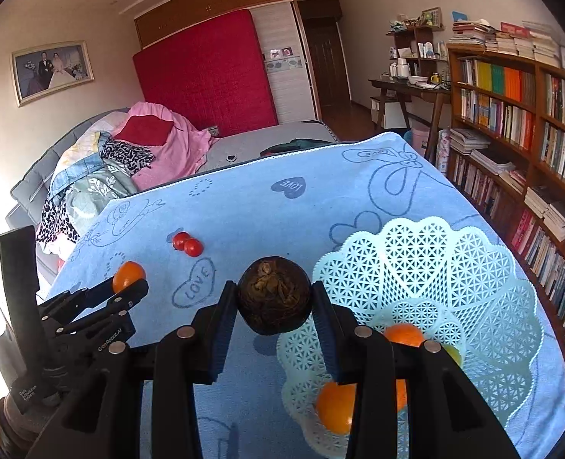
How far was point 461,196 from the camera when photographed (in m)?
0.306

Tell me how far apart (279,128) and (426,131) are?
1.414m

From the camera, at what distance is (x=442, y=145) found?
4.805 ft

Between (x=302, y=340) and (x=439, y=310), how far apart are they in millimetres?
136

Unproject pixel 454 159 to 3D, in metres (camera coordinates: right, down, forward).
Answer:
(1.356, -0.544, 1.433)

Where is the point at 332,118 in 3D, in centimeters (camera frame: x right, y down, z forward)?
(86.6, -189.7, 365.6)

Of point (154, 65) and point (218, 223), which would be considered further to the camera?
point (154, 65)

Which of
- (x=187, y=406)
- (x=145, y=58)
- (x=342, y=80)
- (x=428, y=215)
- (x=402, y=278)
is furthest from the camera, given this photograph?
(x=342, y=80)

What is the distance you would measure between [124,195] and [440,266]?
118.5cm

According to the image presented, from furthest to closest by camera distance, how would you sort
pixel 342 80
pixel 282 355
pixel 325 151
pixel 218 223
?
pixel 342 80, pixel 325 151, pixel 218 223, pixel 282 355

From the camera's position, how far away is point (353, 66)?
3.792 meters

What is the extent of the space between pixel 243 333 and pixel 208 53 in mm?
3303

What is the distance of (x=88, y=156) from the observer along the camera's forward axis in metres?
0.923

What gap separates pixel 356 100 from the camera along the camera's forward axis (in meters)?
4.300

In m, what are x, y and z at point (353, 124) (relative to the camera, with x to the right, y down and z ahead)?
(1.094, -1.590, 3.216)

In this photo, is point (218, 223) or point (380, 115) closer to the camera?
point (218, 223)

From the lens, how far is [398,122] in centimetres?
241.8

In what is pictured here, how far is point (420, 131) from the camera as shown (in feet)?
5.794

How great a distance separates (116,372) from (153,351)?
0.017m

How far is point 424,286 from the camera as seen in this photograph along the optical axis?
0.199 meters

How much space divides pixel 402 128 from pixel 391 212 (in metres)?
2.816

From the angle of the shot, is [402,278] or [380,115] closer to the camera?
[402,278]

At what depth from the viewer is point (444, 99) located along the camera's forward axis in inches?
48.23
